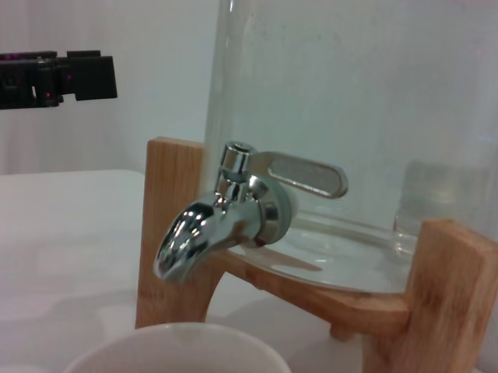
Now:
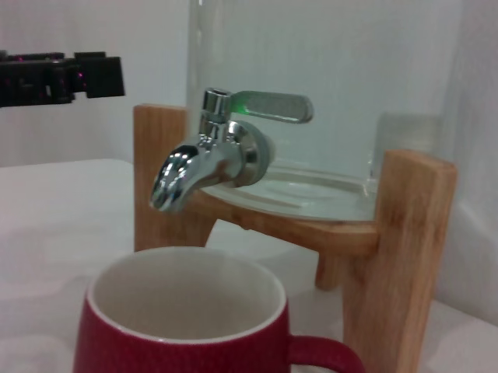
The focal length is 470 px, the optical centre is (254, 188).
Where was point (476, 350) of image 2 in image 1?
out of view
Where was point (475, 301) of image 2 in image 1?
out of view
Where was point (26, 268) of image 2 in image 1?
[26, 295]
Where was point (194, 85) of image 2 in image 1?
[214, 127]
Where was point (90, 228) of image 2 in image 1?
[97, 250]
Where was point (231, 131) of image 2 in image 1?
[250, 186]
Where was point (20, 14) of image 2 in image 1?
[45, 17]
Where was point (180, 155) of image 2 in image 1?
[194, 215]
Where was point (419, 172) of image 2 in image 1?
[463, 253]
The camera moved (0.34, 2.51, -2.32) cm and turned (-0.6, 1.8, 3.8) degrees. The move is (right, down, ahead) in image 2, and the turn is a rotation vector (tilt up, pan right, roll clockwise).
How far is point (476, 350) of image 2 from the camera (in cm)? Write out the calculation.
Match in image 1: out of view, so can't triangulate
Estimated depth ≈ 32.7 cm
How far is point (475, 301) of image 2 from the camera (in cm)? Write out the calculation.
Match in image 1: out of view, so can't triangulate
Estimated depth ≈ 37.8 cm
